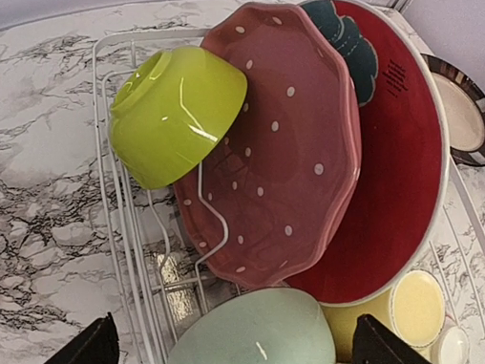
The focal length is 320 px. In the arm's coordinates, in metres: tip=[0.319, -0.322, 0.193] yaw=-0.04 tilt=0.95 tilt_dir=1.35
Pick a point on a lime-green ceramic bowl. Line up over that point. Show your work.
Lime-green ceramic bowl: pixel (181, 100)
Where the gripper would land: (196, 334)
Gap right in the picture ≈ -0.021 m
Gap up in the picture ≈ 0.126 m
Picture right, in the arm's axes = (cos(yaw), sin(yaw)) = (cos(-0.04), sin(-0.04)) = (0.999, -0.040)
Picture up, in the arm's axes = (-sin(yaw), cos(yaw)) = (0.040, 0.999)
Move = gap right × picture right + gap up × picture up = -0.021 × (0.999, -0.040) + 0.126 × (0.040, 0.999) = (-0.016, 0.127) m
Goal = tip + move = (0.319, -0.322) + (-0.016, 0.127) = (0.303, -0.195) m
Distance to move = √((-0.016)² + 0.127²) = 0.128 m
Already lined up (within 0.02 m)? 0.128 ≥ 0.02, so no
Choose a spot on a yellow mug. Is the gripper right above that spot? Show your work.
Yellow mug: pixel (411, 309)
Where the gripper would land: (196, 334)
Gap right in the picture ≈ 0.130 m
Gap up in the picture ≈ 0.005 m
Picture right, in the arm's axes = (cos(yaw), sin(yaw)) = (cos(-0.04), sin(-0.04)) = (0.999, -0.040)
Picture up, in the arm's axes = (-sin(yaw), cos(yaw)) = (0.040, 0.999)
Move = gap right × picture right + gap up × picture up = 0.130 × (0.999, -0.040) + 0.005 × (0.040, 0.999) = (0.130, 0.000) m
Goal = tip + move = (0.319, -0.322) + (0.130, 0.000) = (0.449, -0.322) m
Distance to move = √(0.130² + 0.000²) = 0.130 m
Lined up (within 0.02 m)? 0.130 ≥ 0.02, so no
